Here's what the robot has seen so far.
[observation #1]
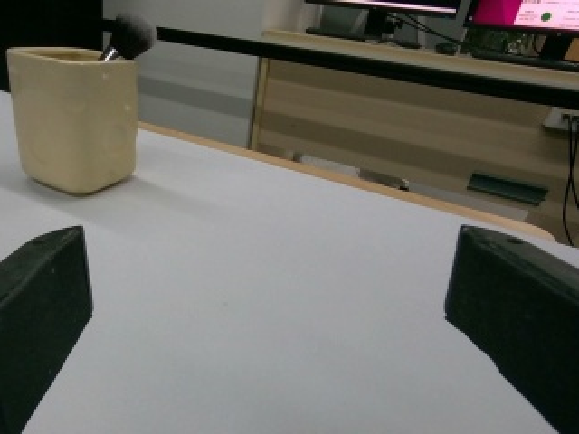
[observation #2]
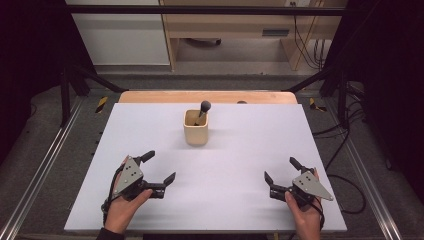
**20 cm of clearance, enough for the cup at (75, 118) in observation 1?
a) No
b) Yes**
b

